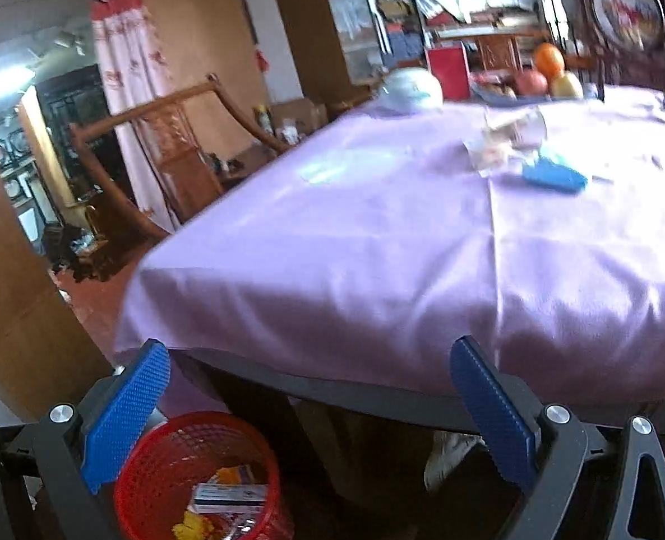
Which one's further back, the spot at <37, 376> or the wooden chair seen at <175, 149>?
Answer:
spot at <37, 376>
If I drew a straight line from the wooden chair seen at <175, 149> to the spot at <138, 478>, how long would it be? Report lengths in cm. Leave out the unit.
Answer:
82.4
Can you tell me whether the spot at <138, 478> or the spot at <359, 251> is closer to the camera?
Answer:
spot at <359, 251>
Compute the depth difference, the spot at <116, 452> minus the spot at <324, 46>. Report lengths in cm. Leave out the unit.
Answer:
-212.4
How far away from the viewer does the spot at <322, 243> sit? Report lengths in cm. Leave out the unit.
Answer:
27.2
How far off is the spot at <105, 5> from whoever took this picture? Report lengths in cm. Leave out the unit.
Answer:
111.2
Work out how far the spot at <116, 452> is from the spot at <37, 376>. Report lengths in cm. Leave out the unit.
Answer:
164.8
